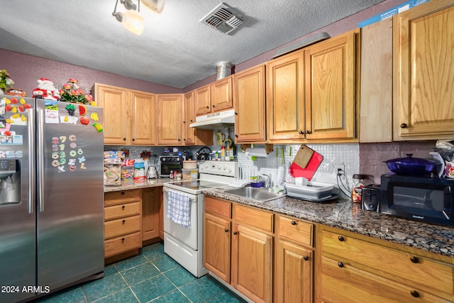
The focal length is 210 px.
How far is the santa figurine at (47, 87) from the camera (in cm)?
201.8
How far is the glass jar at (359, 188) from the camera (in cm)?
162.2
